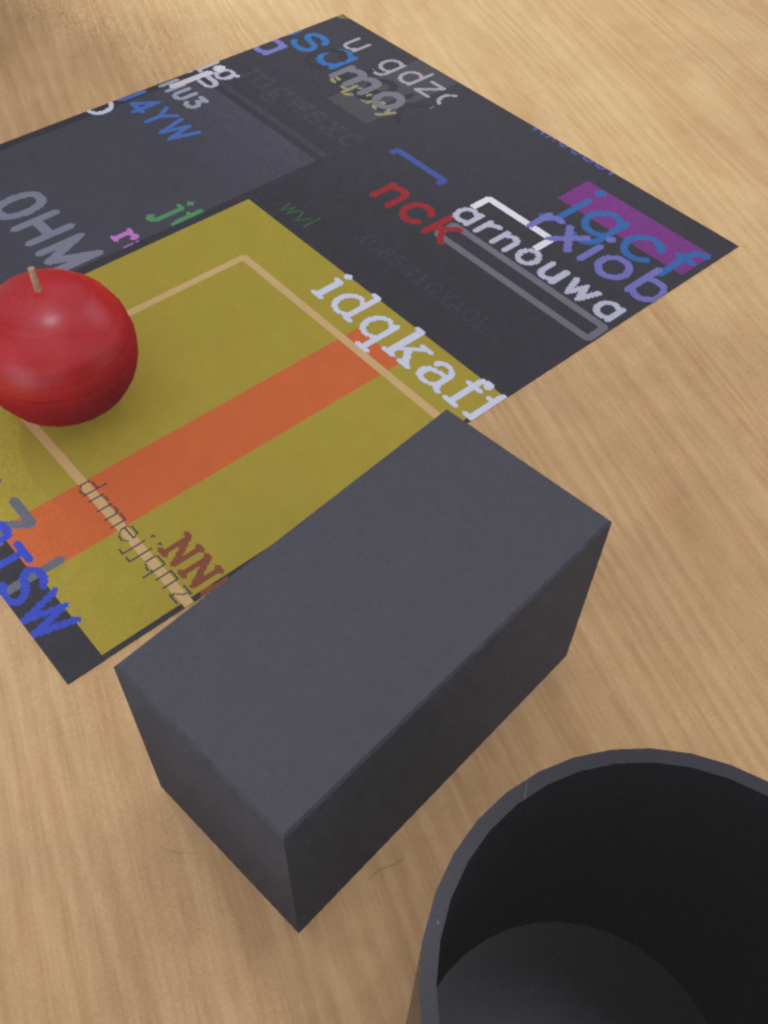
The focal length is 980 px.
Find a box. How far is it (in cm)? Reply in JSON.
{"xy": [363, 658], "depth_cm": 24.8}
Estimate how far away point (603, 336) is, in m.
0.441
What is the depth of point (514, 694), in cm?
31.2
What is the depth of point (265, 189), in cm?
50.4
